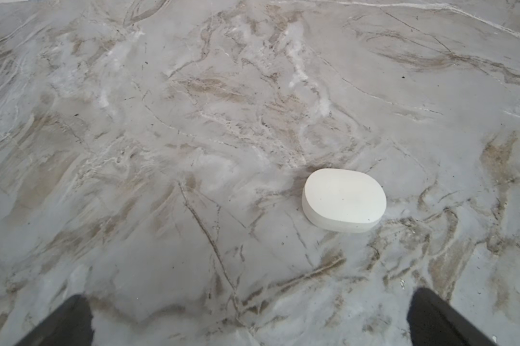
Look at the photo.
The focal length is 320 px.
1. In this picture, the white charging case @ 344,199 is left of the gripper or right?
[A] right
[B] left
A
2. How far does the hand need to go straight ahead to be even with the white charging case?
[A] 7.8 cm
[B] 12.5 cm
B
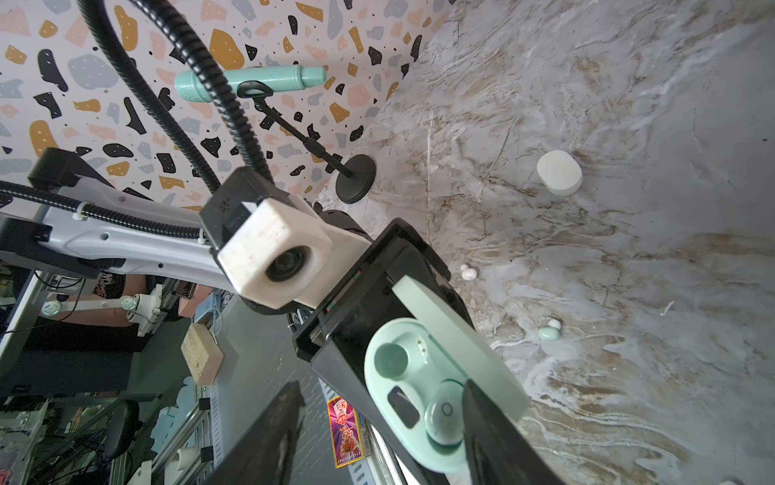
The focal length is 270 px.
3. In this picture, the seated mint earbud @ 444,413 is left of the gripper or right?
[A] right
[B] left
A
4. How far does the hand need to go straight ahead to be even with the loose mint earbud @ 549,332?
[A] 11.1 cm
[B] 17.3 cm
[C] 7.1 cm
B
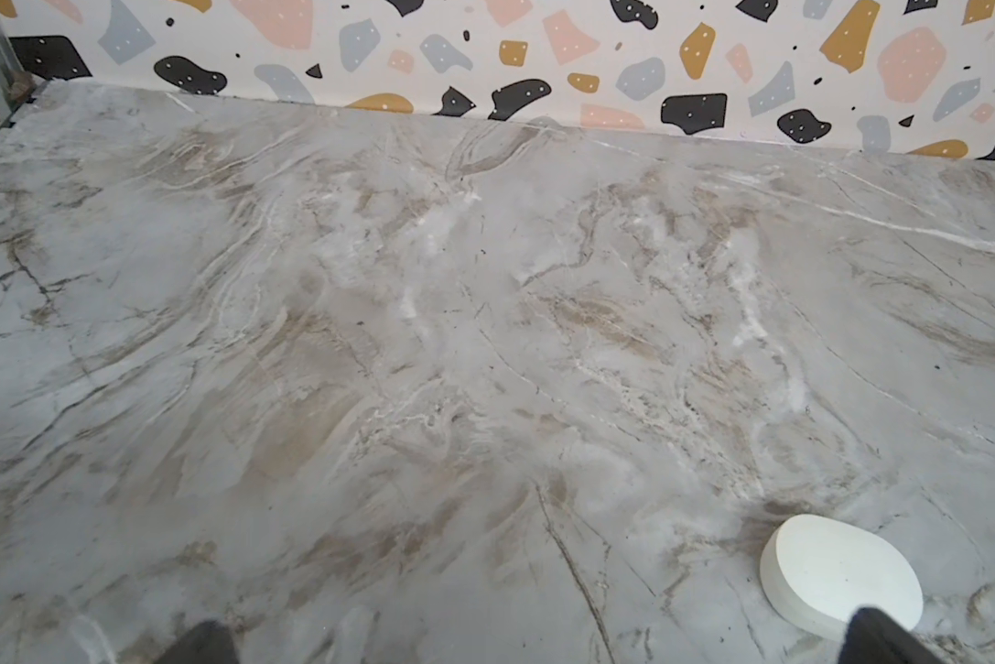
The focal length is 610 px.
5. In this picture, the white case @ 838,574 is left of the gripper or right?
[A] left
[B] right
B
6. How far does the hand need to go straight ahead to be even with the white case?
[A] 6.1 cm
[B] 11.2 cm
B
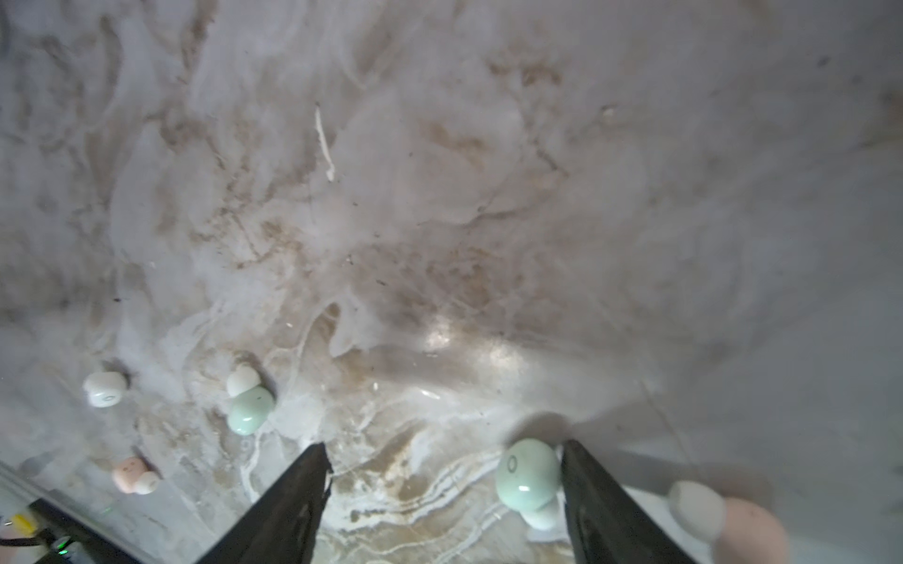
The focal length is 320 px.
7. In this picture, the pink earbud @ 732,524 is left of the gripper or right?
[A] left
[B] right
B
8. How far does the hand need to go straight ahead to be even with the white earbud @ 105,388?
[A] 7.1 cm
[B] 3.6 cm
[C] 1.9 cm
A
